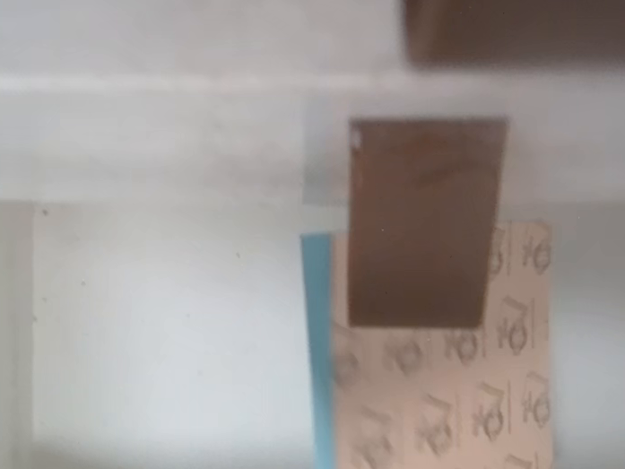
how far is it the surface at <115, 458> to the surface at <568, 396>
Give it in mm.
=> 155 mm
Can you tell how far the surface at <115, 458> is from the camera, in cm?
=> 21.0 cm
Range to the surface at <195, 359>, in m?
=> 0.210 m
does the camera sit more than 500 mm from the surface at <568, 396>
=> No
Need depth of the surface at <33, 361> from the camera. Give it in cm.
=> 21.3 cm
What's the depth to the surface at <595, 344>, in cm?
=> 20.8 cm
